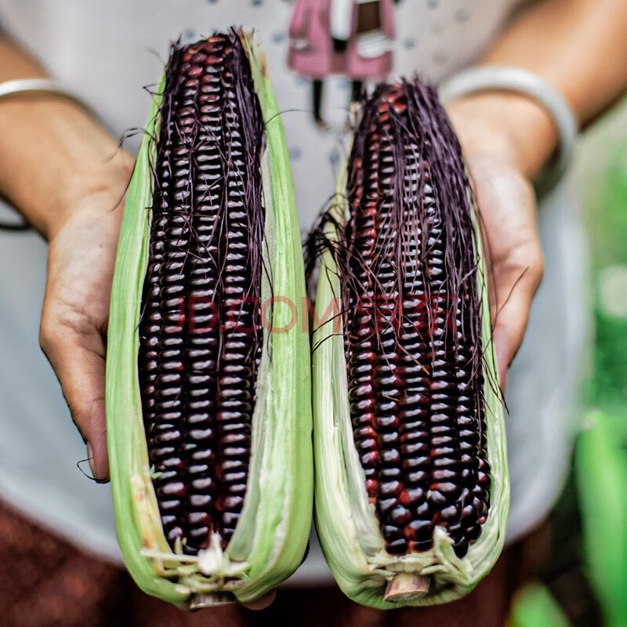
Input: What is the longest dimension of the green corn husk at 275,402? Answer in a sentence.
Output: It's about 17.8 centimeters long.
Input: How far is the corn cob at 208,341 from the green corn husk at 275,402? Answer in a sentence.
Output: My estimate is 2.8 centimeters.
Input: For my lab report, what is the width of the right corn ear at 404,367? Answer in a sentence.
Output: That'd be about 5.9 centimeters.
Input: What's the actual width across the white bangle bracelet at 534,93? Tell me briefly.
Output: 5.7 centimeters, roughly.
